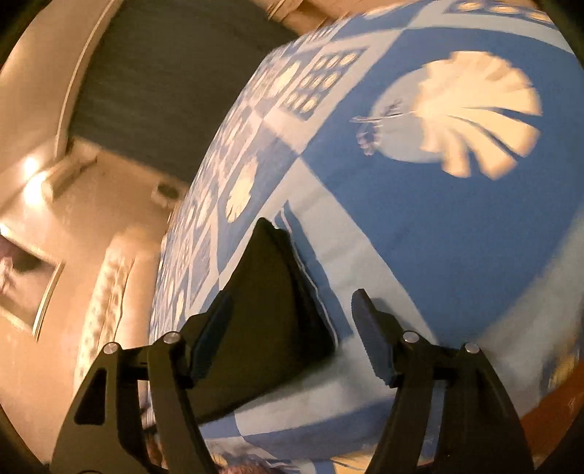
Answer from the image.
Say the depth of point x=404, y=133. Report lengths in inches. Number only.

5.3

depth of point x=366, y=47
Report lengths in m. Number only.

0.205

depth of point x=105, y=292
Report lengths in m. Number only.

1.326

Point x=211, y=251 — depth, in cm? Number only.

43.3

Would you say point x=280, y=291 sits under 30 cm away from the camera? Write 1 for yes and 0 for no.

1

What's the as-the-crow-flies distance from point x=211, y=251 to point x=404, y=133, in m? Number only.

0.399

